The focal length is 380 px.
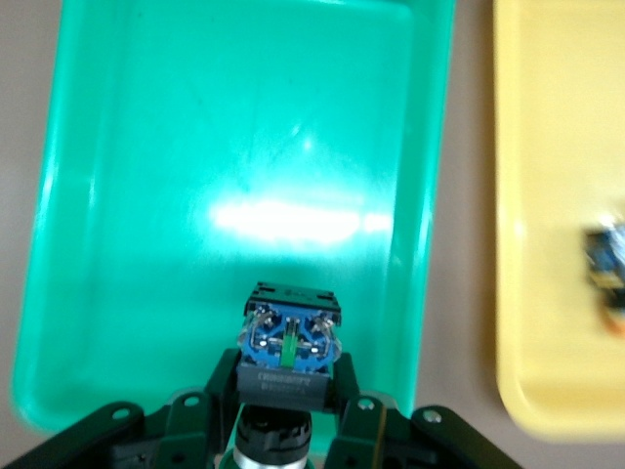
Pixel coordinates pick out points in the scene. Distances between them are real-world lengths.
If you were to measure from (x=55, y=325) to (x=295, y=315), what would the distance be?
0.628 feet

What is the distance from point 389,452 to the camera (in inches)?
4.11

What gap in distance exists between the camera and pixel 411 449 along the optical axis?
104 millimetres

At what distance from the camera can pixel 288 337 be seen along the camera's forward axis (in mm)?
138

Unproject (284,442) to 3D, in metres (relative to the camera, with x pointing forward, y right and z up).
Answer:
(0.130, -0.011, -0.072)

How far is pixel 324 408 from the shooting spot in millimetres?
132

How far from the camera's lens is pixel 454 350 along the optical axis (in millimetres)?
268

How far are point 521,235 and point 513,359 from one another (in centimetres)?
8.7

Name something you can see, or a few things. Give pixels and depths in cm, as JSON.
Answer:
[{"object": "button", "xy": [290, 337], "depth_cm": 13.8}, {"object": "green tray", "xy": [195, 147], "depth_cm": 26.3}, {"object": "yellow tray", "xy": [547, 195], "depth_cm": 27.3}]

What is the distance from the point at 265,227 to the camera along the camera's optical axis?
264mm

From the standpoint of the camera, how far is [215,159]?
0.864 ft

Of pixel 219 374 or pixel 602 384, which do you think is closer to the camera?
pixel 219 374

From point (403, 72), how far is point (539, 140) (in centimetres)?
11.1

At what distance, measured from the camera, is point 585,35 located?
27.8cm

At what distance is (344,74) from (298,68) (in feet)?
0.108

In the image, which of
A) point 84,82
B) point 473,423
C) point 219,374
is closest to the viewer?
point 219,374

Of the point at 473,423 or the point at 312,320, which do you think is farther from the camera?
the point at 473,423

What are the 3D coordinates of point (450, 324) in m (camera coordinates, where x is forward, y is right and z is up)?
(0.268, 0.097, -0.063)
